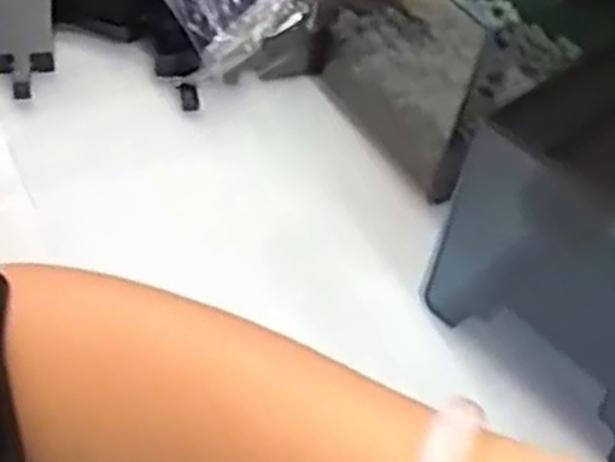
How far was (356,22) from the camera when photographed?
0.629 meters

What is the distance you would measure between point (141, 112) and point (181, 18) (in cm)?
7.2

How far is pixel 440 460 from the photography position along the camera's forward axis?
10.17 inches

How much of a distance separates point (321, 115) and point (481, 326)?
0.635 feet

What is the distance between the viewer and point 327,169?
0.612m

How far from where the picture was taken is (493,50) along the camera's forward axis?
65.9cm

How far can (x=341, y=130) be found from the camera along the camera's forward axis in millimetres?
629

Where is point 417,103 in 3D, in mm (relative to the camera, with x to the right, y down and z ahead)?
(66, -80, 570)

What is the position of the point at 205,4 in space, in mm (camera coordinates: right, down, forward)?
(-71, -158, 616)

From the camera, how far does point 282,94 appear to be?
64.5 centimetres

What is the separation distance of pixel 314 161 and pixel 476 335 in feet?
0.539

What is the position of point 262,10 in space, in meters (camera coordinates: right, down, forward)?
(-0.033, -0.157, 0.637)

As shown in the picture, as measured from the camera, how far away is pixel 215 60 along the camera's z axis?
62.5 centimetres

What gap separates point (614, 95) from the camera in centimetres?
46.0

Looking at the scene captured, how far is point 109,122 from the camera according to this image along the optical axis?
607 mm
